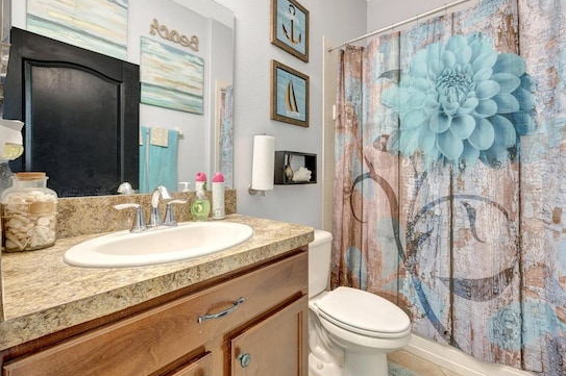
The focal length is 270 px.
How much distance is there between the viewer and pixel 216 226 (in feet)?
3.39

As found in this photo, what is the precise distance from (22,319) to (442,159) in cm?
160

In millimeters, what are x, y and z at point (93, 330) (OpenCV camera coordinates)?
(-327, 246, 497)

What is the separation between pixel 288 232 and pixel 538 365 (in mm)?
1338

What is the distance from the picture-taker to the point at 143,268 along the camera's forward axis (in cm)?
60

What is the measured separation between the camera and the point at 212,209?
120cm

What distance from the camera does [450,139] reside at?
4.38 ft

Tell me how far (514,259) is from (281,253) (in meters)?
1.16

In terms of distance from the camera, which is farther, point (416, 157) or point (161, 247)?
point (416, 157)

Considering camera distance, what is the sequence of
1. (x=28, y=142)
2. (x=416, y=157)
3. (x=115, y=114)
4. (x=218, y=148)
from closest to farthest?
(x=28, y=142) → (x=115, y=114) → (x=218, y=148) → (x=416, y=157)

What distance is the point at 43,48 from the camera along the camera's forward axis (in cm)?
81

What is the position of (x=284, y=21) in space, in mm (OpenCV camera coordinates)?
(10, -959, 1486)

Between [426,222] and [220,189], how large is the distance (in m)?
1.12

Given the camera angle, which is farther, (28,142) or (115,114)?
(115,114)

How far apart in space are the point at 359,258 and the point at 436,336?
572 millimetres

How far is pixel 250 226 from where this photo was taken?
1037mm

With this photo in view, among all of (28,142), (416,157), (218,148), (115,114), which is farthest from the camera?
(416,157)

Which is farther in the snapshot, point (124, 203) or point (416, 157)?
point (416, 157)

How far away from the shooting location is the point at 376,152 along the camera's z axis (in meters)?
1.63

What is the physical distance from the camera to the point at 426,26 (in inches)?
54.8

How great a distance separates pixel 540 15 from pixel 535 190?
0.78 meters

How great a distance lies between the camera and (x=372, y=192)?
5.43 ft

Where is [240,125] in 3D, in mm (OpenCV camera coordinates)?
(-209, -316, 1338)
